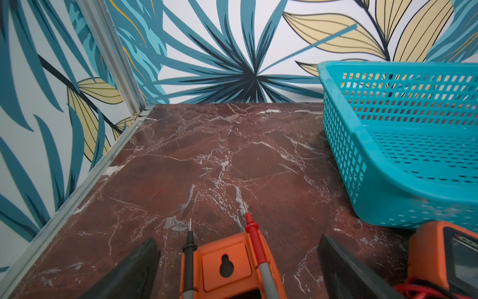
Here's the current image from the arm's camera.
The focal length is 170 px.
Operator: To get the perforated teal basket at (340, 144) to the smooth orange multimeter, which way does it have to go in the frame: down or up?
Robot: down
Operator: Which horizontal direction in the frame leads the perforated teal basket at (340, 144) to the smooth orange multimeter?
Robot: left
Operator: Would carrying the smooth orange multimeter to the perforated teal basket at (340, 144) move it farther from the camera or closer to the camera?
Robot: farther
